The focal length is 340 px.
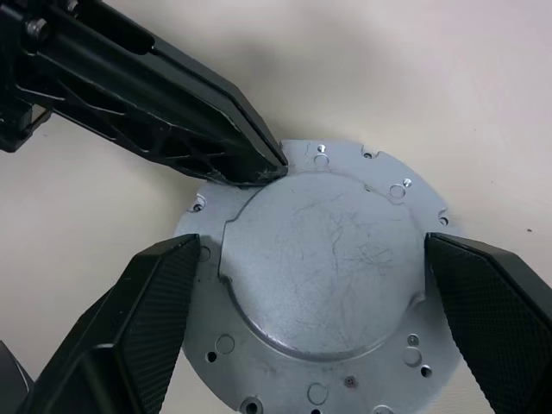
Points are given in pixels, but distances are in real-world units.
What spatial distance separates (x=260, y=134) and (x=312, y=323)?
0.056 metres

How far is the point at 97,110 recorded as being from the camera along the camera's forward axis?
80 mm

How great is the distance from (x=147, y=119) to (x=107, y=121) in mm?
11

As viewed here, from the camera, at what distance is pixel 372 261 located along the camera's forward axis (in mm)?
92

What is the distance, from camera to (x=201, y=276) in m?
0.094

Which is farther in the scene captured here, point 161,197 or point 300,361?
point 161,197

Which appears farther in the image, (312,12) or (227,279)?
(312,12)

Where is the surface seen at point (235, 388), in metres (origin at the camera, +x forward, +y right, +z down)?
(0.082, -0.009, 0.044)

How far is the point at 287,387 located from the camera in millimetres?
82

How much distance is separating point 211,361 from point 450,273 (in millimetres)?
63

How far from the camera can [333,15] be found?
0.583 feet

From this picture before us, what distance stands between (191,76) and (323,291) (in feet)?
0.215

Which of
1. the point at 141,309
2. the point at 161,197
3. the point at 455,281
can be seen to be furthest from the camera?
the point at 161,197

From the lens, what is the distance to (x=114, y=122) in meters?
0.084

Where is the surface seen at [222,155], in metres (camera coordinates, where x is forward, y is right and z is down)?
(0.096, -0.014, -0.014)

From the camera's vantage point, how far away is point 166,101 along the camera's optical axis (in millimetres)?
82

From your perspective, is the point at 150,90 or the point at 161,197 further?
the point at 161,197

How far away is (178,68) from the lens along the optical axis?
87 mm

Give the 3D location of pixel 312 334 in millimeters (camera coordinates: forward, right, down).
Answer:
(84, 10, 32)

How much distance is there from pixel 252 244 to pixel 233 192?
1.8 cm

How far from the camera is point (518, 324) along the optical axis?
0.202 feet

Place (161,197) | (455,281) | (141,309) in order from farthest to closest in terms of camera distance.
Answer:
1. (161,197)
2. (455,281)
3. (141,309)
